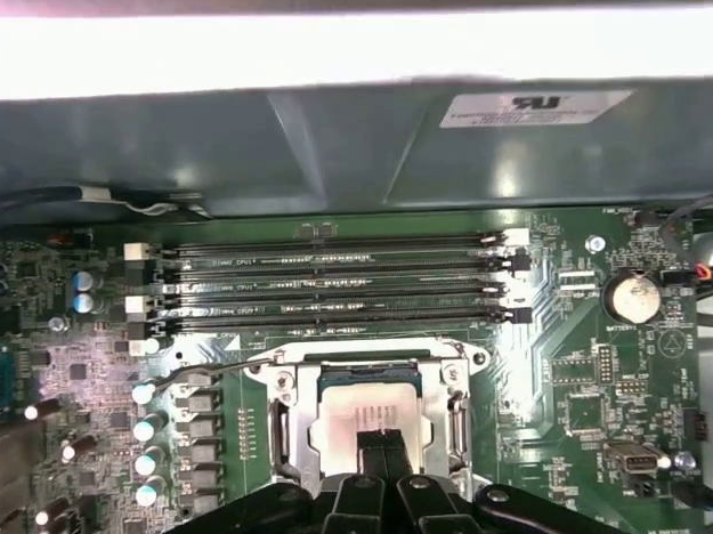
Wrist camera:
Report the point-to-point distance between the thin silver cpu cover at x=289, y=426 and the green board at x=561, y=372. Use a full sentence. The Euclidean distance from the thin silver cpu cover at x=289, y=426 to the green board at x=561, y=372 measures 11.7 centimetres.
depth of the green board at x=561, y=372
Use a full sentence. The scene depth at the green board at x=561, y=372 is 19.2 centimetres.
Checking: how far is the pale silver square cpu at x=354, y=419 from point x=274, y=328? Use a full sentence. The distance separating the pale silver square cpu at x=354, y=419 and point x=274, y=328 is roughly 5.0 centimetres.
From the camera, how far is point x=46, y=455? Use a full sentence. The estimated depth of point x=46, y=455 from the camera is 18.6 centimetres.
The thin silver cpu cover at x=289, y=426 is how far from the camera? Use a full sentence. The camera sees the thin silver cpu cover at x=289, y=426 at a depth of 18.3 centimetres.
Find the depth of point x=274, y=328. Tell me briefly. From the lens, point x=274, y=328 is about 18.9 centimetres away.
